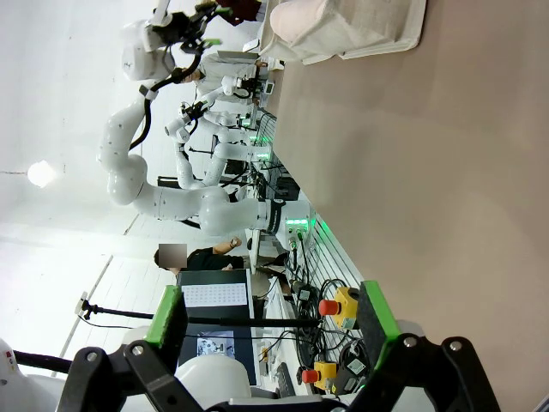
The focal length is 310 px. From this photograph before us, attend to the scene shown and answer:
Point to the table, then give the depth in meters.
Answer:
(446, 172), 0.276 meters

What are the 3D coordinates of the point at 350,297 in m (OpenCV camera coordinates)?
(0.169, 0.193, 0.673)

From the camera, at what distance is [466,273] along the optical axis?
0.237 meters

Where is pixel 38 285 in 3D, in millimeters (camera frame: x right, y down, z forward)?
(-2712, 841, 2764)

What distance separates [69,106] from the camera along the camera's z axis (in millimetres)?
3796

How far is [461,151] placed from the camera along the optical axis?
10.02 inches

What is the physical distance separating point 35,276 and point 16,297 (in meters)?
0.405

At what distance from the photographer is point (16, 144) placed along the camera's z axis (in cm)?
363.4

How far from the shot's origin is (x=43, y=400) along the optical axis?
0.280m

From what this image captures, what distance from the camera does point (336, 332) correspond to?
0.776 m

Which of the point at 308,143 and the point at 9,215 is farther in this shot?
the point at 9,215

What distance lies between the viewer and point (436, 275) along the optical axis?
276mm

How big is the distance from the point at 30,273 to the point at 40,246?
1.845 ft

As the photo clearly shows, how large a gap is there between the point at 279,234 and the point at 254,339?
487 mm

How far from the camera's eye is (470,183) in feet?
0.793

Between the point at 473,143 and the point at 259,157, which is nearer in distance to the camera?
the point at 473,143

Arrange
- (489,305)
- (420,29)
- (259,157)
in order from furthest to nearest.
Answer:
1. (259,157)
2. (420,29)
3. (489,305)

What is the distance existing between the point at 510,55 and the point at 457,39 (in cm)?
8.0
